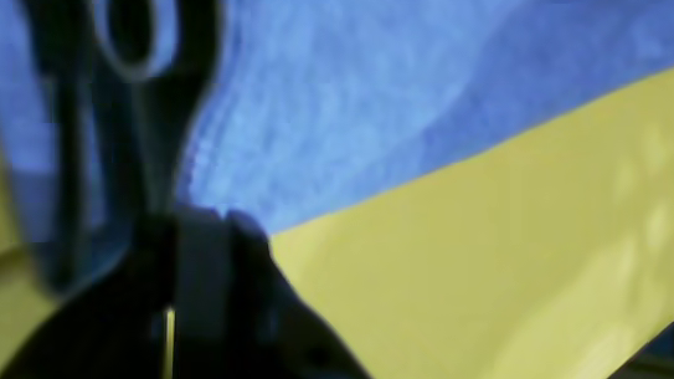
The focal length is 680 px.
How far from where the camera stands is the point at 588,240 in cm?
28.6

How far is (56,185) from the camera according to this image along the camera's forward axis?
12.9 centimetres

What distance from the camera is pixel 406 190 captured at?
0.685 ft

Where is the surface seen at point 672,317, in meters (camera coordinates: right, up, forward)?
(0.151, -0.062, 0.348)

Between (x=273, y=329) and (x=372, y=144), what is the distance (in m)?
0.11

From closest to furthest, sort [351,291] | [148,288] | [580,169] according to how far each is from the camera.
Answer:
[148,288] < [351,291] < [580,169]

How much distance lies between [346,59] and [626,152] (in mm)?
162

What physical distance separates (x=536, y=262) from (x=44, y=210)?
0.19 m

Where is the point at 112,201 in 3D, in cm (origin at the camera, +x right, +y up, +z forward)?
(-4.7, -0.2, 13.7)

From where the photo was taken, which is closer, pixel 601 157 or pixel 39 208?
pixel 39 208

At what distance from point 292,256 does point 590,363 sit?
171 mm

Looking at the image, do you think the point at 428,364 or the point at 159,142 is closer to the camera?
the point at 159,142

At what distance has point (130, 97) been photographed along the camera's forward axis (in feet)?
0.46

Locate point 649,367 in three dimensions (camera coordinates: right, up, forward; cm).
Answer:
(18.6, -11.1, 45.0)

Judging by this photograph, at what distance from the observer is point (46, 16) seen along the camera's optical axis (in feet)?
0.42

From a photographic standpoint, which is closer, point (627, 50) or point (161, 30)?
point (161, 30)

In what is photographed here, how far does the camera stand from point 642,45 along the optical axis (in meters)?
0.29

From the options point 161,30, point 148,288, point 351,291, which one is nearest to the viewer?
point 148,288

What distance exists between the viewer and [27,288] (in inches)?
4.92

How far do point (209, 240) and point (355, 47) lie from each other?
0.311 feet

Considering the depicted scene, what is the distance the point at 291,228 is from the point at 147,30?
63mm

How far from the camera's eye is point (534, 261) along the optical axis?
260mm

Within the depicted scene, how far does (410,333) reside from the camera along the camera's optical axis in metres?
0.21
